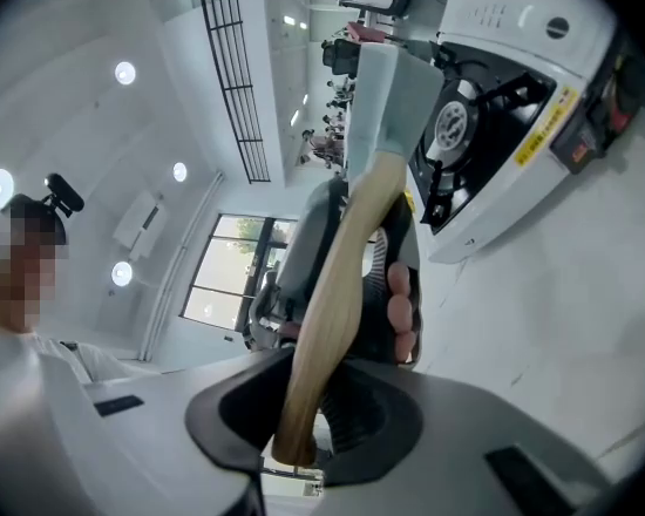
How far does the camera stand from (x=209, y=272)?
4.488 m

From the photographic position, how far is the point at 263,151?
4.725m

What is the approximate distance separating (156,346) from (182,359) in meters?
0.847

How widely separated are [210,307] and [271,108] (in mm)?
5419

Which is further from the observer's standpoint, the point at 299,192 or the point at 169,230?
the point at 299,192

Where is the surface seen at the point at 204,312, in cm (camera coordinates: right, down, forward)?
(-310.9, 145.7, 397.3)

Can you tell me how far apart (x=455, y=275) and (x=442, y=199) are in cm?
15.0

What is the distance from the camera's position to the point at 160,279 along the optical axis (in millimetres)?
3631

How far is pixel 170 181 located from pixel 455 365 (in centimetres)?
602.4

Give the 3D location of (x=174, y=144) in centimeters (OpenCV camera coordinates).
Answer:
(-395.7, -314.7, 336.5)

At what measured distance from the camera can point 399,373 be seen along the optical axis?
0.067 meters

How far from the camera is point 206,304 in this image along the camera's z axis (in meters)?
4.083

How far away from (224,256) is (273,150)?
3.496 m

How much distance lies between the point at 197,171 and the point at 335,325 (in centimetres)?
659.5

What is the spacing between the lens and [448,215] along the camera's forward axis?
20.9 cm

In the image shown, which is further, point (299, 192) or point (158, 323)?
point (299, 192)

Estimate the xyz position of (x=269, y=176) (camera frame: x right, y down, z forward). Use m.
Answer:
(-1.791, -2.814, 5.573)

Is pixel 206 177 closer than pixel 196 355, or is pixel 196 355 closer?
pixel 196 355

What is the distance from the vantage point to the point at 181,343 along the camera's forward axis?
10.866ft

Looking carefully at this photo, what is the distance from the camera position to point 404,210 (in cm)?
9.8

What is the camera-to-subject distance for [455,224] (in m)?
0.200
